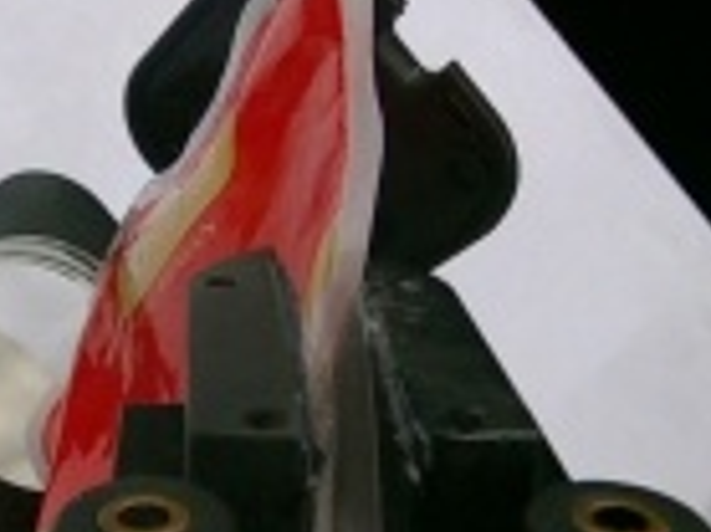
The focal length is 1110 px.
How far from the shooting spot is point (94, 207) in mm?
247

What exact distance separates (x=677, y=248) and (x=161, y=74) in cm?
32.7

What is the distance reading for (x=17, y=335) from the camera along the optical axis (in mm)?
313

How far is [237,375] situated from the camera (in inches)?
3.50

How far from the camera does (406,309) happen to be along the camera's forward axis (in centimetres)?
10.7

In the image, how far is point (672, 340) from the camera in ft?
1.579

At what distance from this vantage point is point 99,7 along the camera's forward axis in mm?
378

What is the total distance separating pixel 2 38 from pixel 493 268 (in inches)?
7.90

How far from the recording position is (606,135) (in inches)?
20.11

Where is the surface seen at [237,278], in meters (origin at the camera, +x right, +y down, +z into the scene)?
(-0.012, 0.001, 0.111)

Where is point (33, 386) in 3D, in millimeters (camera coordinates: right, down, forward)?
(-93, 34, 309)

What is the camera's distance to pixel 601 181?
0.497 meters

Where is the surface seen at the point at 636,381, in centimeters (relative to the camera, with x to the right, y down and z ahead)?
(11.0, 4.6, 45.9)

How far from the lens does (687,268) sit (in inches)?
19.93
